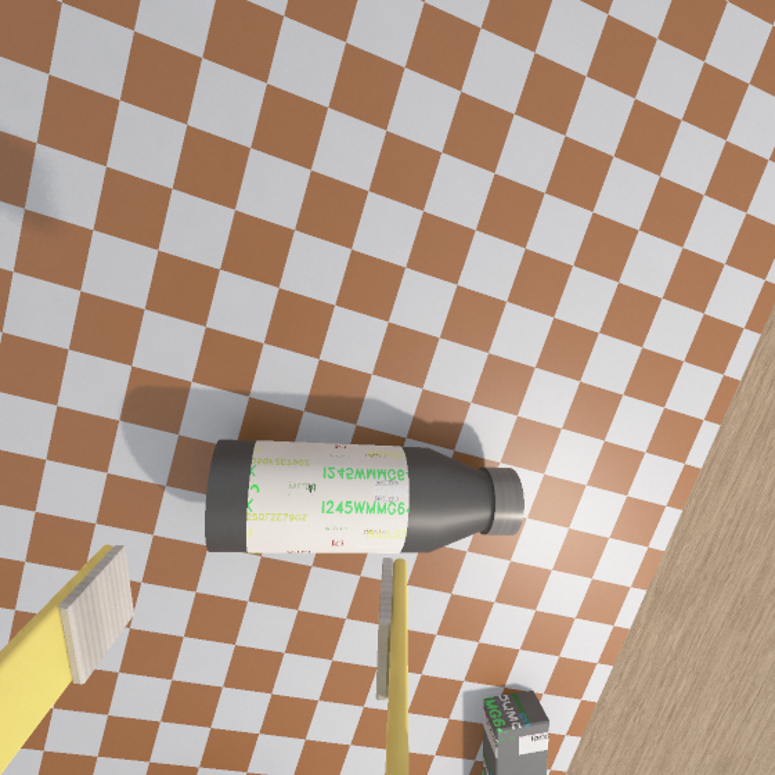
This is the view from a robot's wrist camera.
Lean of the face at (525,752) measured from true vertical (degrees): 90
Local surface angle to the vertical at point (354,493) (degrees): 61
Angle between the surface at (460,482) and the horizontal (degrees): 52
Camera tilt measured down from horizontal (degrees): 75
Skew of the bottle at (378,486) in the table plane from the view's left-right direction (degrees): 5
